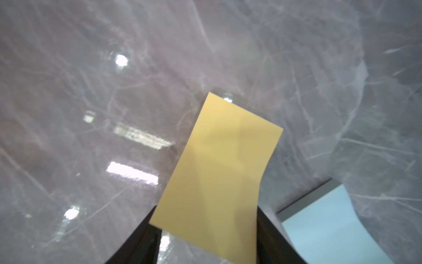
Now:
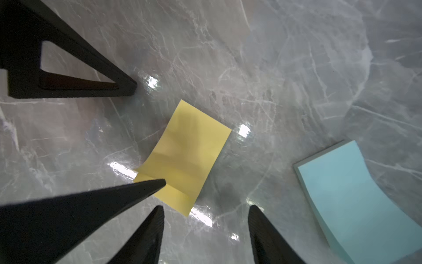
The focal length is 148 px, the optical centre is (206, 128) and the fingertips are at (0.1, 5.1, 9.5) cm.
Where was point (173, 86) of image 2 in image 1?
[116, 144]
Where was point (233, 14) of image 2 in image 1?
[185, 28]
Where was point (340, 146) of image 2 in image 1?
[328, 193]
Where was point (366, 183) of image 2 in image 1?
[352, 226]
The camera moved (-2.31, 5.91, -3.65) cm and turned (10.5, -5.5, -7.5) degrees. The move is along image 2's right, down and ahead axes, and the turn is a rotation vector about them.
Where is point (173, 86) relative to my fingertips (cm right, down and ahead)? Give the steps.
In image 1: (116, 144)
Lens distortion: small
Without the rotation = (116, 144) rotated by (-10.5, 5.5, 7.5) degrees = (129, 160)
Parallax in y = 160 - 86 = 74 px
Pixels from centre = 160 - 128 = 32 px
Depth = (focal length * move down - pixels from centre * move ahead) / parallax = (148 * 5.91 - 32 * (-3.65)) / 74 = (874.68 - (-116.8)) / 74 = 991.48 / 74 = 13.4 cm
Right of the camera ≈ -2.9 cm
Down from the camera ≈ -3.6 cm
Offset = (right, down, depth) - fingertips = (-2.9, -3.6, 13.4) - (0.1, 5.1, 9.5) = (-3.0, -8.7, 3.9) cm
Would the fingertips close on that exact spot? no
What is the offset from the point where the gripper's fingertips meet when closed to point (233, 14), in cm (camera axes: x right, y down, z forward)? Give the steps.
In image 1: (185, 28)
Lens distortion: small
Without the rotation = (185, 28) rotated by (-10.5, 5.5, 7.5) degrees = (211, 63)
Parallax in y = 63 - 14 = 49 px
Pixels from centre = 63 - 128 = -65 px
Depth = (focal length * move down - pixels from centre * move ahead) / parallax = (148 * 5.91 - (-65) * (-3.65)) / 49 = (874.68 - 237.25) / 49 = 637.43 / 49 = 13.0 cm
Right of the camera ≈ 2.4 cm
Down from the camera ≈ -9.4 cm
Offset = (right, down, depth) - fingertips = (2.4, -9.4, 13.0) - (0.1, 5.1, 9.5) = (2.3, -14.5, 3.5) cm
Would the fingertips close on that exact spot? no
